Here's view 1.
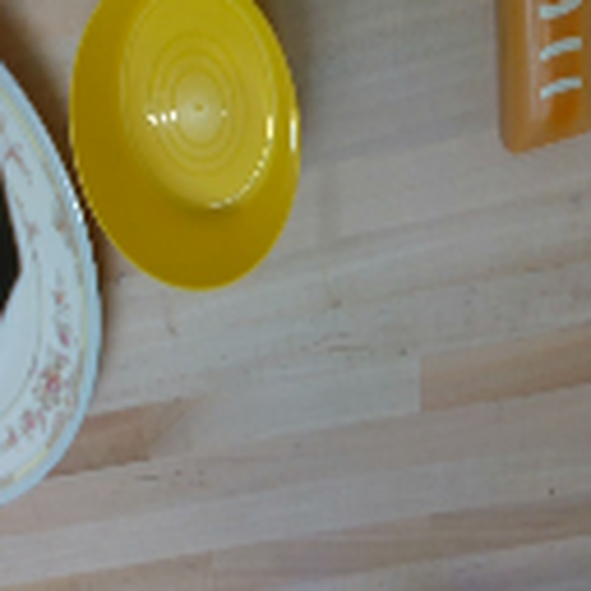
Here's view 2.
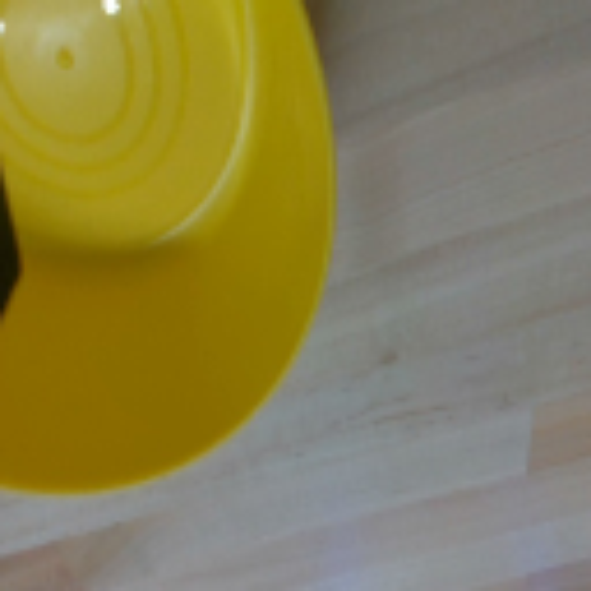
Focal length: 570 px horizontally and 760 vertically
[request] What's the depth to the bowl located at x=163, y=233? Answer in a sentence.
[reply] I'd say 0.161 m.
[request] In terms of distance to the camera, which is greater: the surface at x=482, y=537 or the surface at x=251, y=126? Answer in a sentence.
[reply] That would be the surface at x=482, y=537.
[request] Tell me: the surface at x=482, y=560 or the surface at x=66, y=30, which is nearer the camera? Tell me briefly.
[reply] Going with the surface at x=66, y=30.
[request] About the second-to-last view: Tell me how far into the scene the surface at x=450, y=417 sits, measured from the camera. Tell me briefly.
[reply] 0.413 m from the camera.
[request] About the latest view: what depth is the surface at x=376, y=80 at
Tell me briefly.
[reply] 0.153 m or so.
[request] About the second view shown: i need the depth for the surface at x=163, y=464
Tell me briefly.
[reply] Estimated at 0.143 m.
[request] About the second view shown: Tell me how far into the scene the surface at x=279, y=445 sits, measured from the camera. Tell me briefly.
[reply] About 0.228 m.
